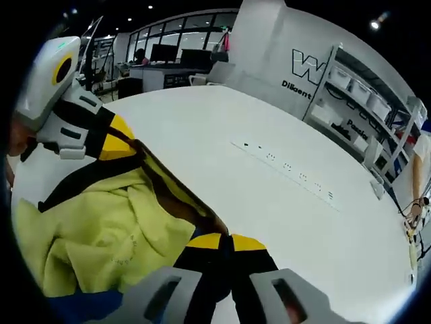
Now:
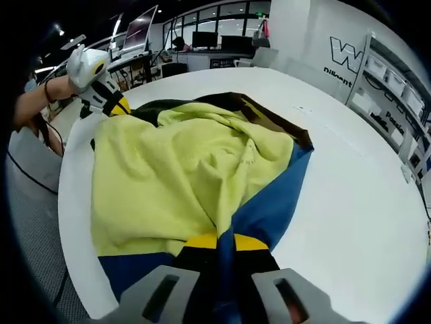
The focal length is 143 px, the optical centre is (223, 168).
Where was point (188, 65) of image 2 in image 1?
[143, 81]
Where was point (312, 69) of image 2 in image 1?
[269, 84]
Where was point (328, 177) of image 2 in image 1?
hidden
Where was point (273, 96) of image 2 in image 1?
[208, 131]
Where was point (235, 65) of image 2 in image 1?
[190, 81]
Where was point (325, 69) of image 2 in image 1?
[284, 82]
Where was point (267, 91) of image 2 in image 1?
[202, 122]
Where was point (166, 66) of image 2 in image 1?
[122, 81]
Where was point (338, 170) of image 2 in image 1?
[289, 253]
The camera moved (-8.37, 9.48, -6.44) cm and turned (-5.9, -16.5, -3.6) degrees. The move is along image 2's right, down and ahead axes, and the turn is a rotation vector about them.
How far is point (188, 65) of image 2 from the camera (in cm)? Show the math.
Match in image 1: (143, 81)
Lens distortion: too large to triangulate
Depth ≈ 190.9 cm
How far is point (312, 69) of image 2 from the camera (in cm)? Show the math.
Match in image 1: (269, 84)
Lens distortion: too large to triangulate
Depth ≈ 67.7 cm
